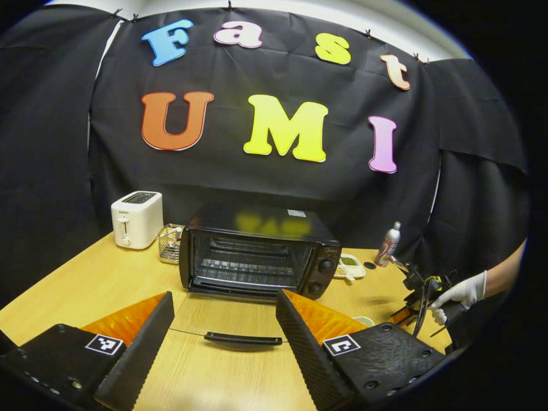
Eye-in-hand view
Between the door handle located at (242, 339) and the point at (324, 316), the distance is 264 millimetres.
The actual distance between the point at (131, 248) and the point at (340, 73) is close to 1142 millimetres.
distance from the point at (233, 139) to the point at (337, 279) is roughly 658 millimetres
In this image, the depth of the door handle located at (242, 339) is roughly 281 millimetres.
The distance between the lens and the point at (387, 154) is 820 millimetres.
